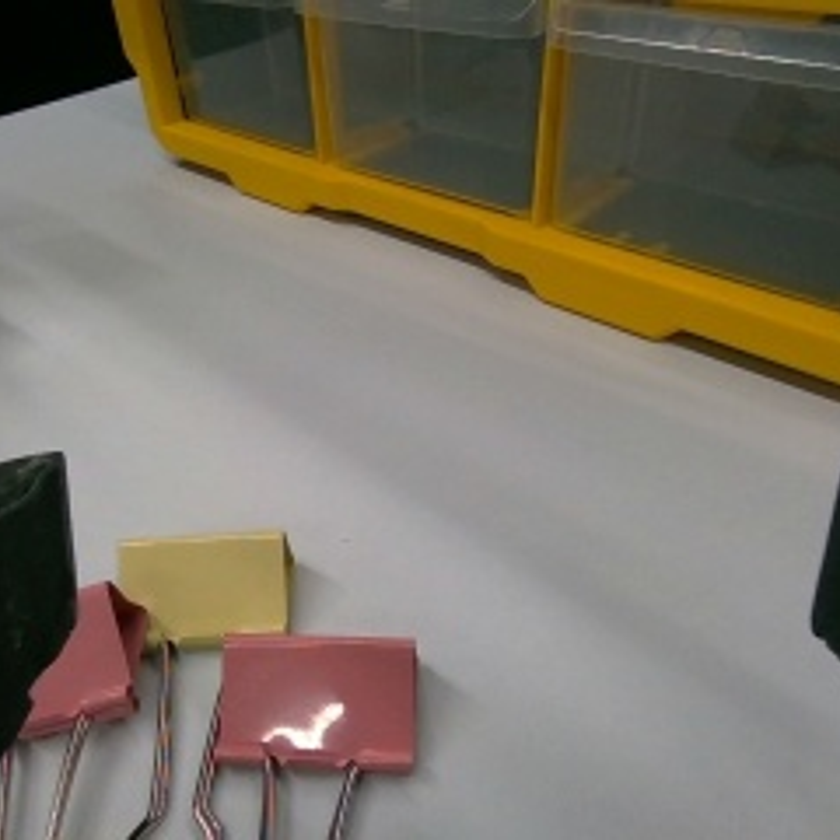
### Quick check: width of the yellow clip at pixel (x=208, y=586)? Roughly is fine. Reply in plain English.
Side to side, the width of the yellow clip at pixel (x=208, y=586) is about 3 cm.

### Tell me the actual length of the yellow clip at pixel (x=208, y=586). Roughly is fine. Reply in plain English.
From one end to the other, the yellow clip at pixel (x=208, y=586) is roughly 4 cm.

